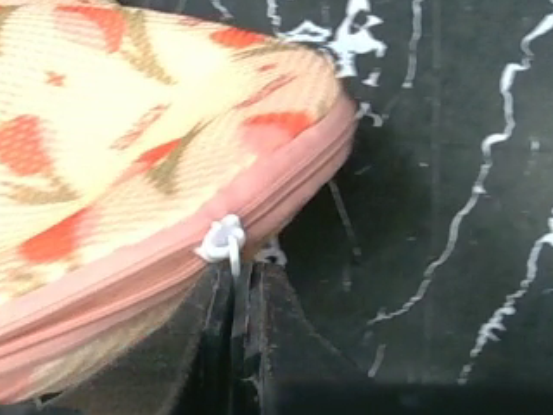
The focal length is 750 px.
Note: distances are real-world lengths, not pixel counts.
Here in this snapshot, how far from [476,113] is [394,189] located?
3.7 cm

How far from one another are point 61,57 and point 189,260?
0.335 feet

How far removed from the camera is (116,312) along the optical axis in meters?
0.16

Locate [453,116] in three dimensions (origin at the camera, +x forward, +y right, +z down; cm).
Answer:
(25.2, 6.0, -3.1)

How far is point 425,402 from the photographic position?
0.03m

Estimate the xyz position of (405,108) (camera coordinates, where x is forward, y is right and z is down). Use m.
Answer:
(0.260, 0.045, -0.035)

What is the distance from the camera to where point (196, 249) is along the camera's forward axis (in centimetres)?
15.7

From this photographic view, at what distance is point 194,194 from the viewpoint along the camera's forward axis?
0.16 meters

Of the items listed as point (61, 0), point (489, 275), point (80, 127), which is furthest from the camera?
point (61, 0)

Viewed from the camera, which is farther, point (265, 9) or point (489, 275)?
point (265, 9)

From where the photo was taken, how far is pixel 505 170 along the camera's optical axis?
0.798 feet

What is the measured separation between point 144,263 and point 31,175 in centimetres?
6.4

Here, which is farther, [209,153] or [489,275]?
[489,275]

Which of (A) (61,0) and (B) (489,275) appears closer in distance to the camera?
(B) (489,275)

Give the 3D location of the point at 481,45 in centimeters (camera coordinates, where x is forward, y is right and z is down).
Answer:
(25.0, 6.9, -5.4)

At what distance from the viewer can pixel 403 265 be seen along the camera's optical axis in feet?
0.84

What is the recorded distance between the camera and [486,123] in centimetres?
24.7

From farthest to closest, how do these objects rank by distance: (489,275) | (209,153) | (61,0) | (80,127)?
(61,0) → (489,275) → (80,127) → (209,153)

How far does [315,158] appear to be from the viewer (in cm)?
16.9

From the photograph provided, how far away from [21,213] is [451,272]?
0.447ft

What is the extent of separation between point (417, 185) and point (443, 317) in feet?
0.15

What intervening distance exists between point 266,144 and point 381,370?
117 millimetres

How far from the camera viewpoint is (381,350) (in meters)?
0.26
